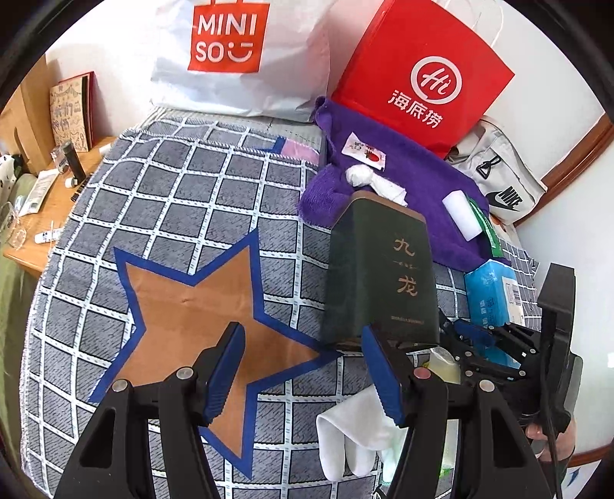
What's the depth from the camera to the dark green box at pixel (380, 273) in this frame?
The camera sees the dark green box at pixel (380, 273) at a depth of 15.3 cm.
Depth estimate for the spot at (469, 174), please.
Measured from the camera, the spot at (469, 174) is 36.2 cm away.
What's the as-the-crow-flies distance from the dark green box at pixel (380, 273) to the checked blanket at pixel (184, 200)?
Between the dark green box at pixel (380, 273) and the checked blanket at pixel (184, 200), the distance is 18.1 cm.
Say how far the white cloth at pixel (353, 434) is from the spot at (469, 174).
Straight-line distance, the white cloth at pixel (353, 434) to the spot at (469, 174): 48.4 cm.
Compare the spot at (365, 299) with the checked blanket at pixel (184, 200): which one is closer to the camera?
Between the spot at (365, 299) and the checked blanket at pixel (184, 200), the one closer to the camera is the spot at (365, 299).
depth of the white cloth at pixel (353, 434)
Along the camera's viewing axis, the white cloth at pixel (353, 434) is 13.4 cm out.
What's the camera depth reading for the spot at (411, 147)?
Relative to the camera, the spot at (411, 147) sits at a depth of 33.1 cm.
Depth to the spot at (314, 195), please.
The camera sees the spot at (314, 195) at a depth of 20.4 cm.
